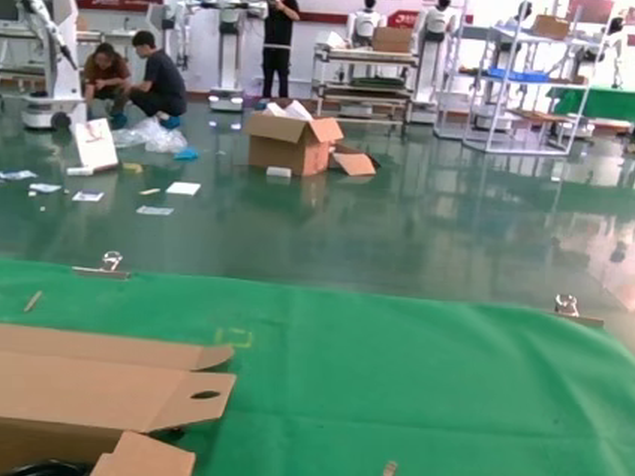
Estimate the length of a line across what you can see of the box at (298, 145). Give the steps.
True size ≈ 55.9 cm
Edges: (250, 142), (328, 148)
Size in the image = √((328 − 250)² + (148 − 142)²) = 78 px
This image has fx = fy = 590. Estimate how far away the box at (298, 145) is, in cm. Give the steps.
Distance from the camera = focal length × true size ÷ size in the image = 590 × 55.9 ÷ 78 = 422.8 cm
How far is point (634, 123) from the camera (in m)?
4.91
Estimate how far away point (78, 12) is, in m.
5.44
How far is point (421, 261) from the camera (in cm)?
292.1
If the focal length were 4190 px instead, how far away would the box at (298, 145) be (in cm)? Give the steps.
Distance from the camera = focal length × true size ÷ size in the image = 4190 × 55.9 ÷ 78 = 3002.8 cm
